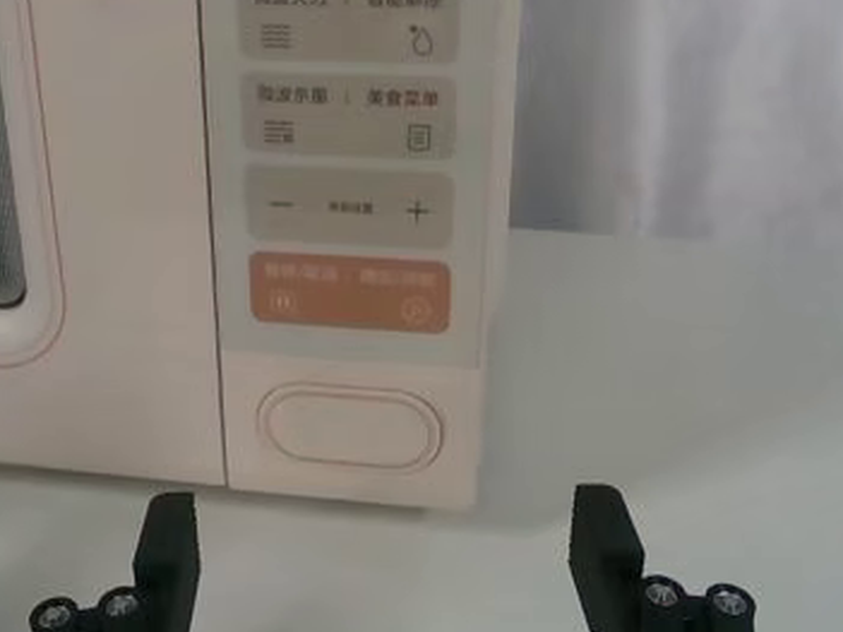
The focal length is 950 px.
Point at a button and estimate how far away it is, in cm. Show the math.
Pixel: (318, 424)
Endpoints: (259, 418), (441, 434)
Apparent size = √((441 - 259)² + (434 - 418)²) = 183 px
Real size ≈ 5.6 cm
Depth = focal length × real size / apparent size = 950 × 5.6 / 183 = 29.1 cm
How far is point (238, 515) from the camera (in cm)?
31.7
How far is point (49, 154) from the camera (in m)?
0.28
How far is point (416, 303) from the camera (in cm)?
27.3
